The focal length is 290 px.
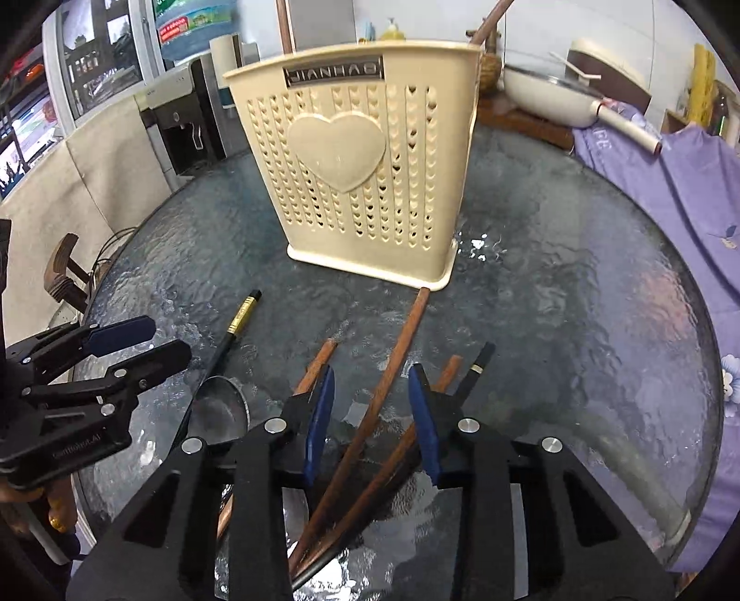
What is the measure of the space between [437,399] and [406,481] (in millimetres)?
65

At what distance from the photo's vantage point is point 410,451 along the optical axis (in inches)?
5.18

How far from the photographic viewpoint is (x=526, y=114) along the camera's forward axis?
52.6 centimetres

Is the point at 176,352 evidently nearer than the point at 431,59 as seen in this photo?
No

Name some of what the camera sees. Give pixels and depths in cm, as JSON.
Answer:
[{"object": "white pan", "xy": [551, 97], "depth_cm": 42.7}, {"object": "metal spoon", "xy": [218, 412], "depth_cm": 14.9}]

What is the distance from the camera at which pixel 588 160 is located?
45.1 cm

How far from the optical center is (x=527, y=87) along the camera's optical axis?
0.452 metres

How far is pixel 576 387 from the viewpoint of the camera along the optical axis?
5.52 inches

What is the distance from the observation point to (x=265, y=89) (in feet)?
0.378

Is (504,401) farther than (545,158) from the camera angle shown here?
No

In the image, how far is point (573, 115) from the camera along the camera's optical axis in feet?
1.420

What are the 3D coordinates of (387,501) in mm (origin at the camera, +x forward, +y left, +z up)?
(116, -9, -102)

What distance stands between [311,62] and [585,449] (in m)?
0.254

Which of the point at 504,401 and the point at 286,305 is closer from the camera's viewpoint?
the point at 504,401

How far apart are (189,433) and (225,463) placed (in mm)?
116

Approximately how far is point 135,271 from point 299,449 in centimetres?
32.5

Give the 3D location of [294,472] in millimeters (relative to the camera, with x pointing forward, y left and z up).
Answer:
(60, 19, -44)

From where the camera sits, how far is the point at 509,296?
190 millimetres
